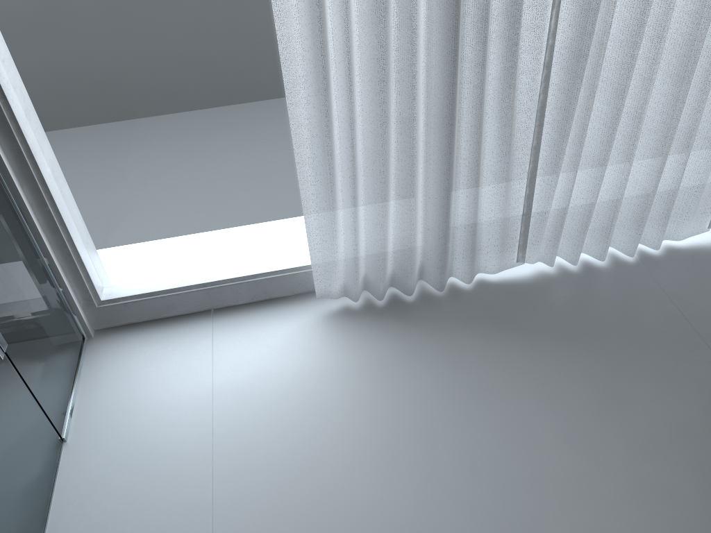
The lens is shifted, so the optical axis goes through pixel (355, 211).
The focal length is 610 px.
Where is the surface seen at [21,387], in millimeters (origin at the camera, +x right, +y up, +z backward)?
(-727, -383, -1337)

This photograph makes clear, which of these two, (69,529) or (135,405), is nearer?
(69,529)

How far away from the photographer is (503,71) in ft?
4.63

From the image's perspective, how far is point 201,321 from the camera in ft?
5.86

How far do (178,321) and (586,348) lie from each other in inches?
45.0

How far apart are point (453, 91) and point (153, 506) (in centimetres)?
114

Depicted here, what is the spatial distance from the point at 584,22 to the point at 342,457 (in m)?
1.13

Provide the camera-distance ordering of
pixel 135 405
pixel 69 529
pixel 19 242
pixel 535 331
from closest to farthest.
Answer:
pixel 69 529 < pixel 19 242 < pixel 135 405 < pixel 535 331

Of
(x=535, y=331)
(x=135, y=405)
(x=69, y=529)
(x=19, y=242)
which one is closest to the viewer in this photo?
(x=69, y=529)

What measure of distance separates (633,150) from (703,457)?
2.48ft

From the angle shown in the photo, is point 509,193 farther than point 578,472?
Yes

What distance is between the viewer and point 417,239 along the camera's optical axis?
5.60 ft

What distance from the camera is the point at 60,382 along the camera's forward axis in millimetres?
1538

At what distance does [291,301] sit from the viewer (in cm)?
183

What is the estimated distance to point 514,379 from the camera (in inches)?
61.6

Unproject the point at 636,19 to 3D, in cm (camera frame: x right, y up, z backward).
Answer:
(63, 43, -138)

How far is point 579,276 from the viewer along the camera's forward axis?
6.01 ft

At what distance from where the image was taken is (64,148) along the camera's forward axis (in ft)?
4.85

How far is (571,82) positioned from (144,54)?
987 mm

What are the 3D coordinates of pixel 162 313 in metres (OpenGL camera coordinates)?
(-0.56, -0.30, -1.79)

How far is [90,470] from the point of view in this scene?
144 centimetres

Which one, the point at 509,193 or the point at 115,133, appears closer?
the point at 115,133

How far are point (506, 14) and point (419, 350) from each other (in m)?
0.88
